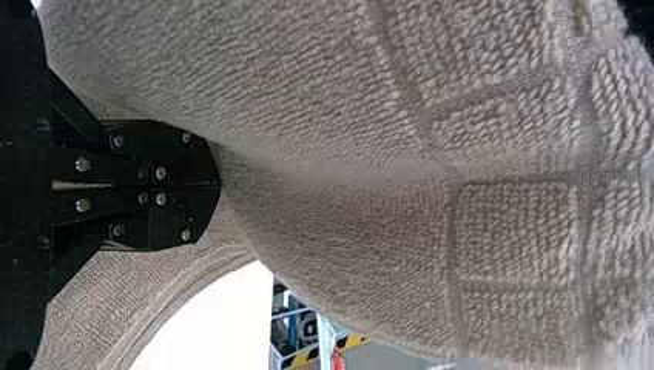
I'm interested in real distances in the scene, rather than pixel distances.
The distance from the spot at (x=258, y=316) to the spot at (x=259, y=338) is 2.7 cm.
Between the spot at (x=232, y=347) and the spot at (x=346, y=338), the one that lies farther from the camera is the spot at (x=346, y=338).
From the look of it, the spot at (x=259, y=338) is 42.7 cm from the camera.
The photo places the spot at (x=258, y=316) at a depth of 44.0 cm.
